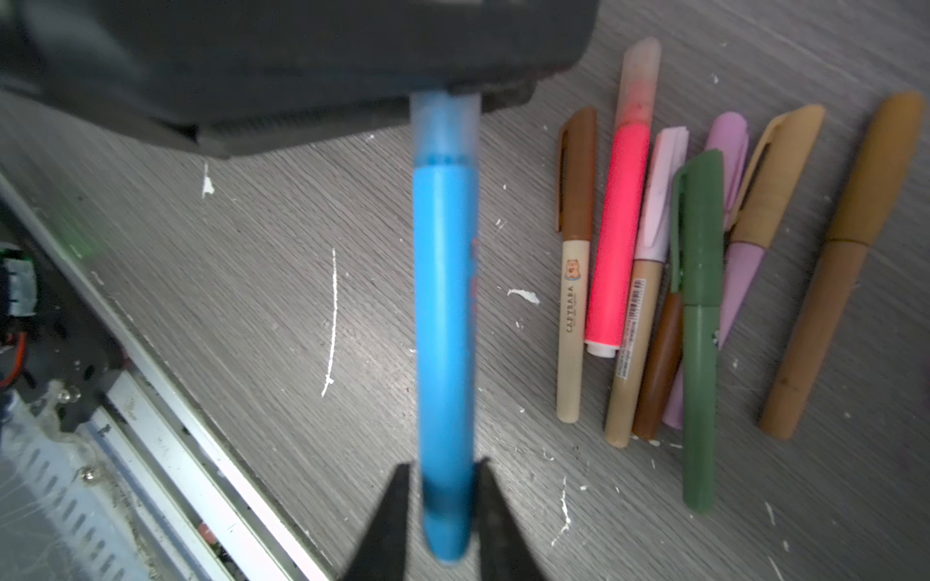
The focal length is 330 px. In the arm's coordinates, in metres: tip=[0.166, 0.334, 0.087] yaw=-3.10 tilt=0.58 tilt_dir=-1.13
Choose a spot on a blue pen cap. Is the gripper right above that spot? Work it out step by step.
Blue pen cap: at (446, 131)
Spot straight below the gripper: (441, 478)
Offset right in the picture ≈ 0.008 m
Offset up in the picture ≈ 0.080 m
Picture right, in the arm's axes = (cos(yaw), sin(yaw)) = (cos(-3.10), sin(-3.10)) = (-0.999, -0.042)
Picture up, in the arm's axes = (-sin(yaw), cos(yaw)) = (0.042, -0.999)
Move = offset right × picture right + offset up × picture up = 0.008 × (-0.999, -0.042) + 0.080 × (0.042, -0.999) = (-0.005, -0.080) m
Goal = tip + move = (0.166, 0.334) + (-0.005, -0.080) = (0.161, 0.254) m
Distance to move = √((-0.005)² + (-0.080)²) = 0.080 m
Lined up (within 0.02 m)? 0.080 ≥ 0.02, so no
